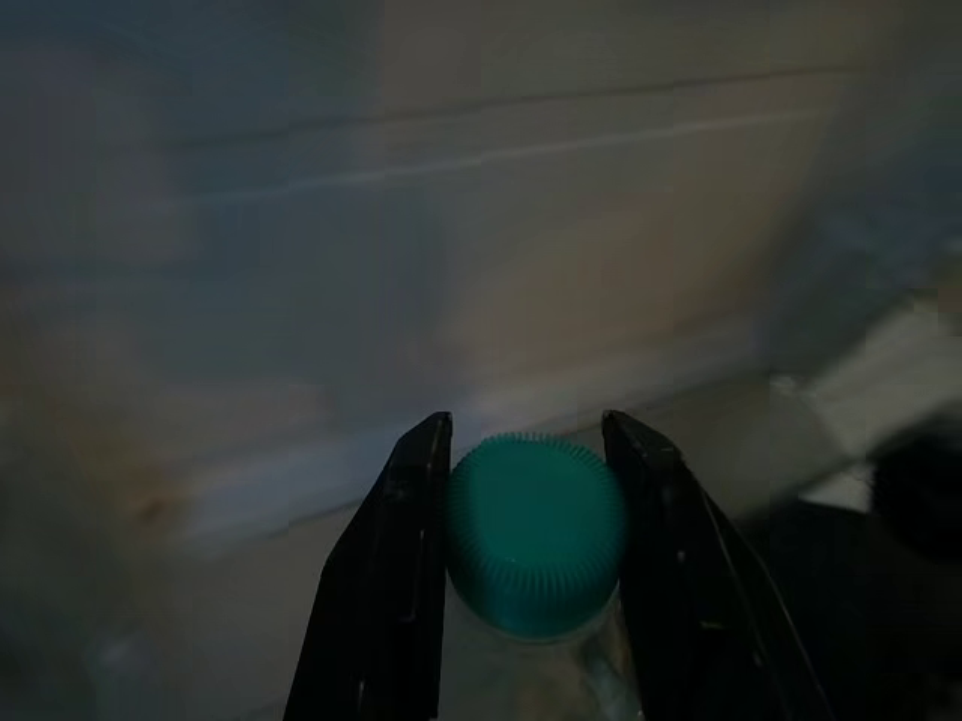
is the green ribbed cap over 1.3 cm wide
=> yes
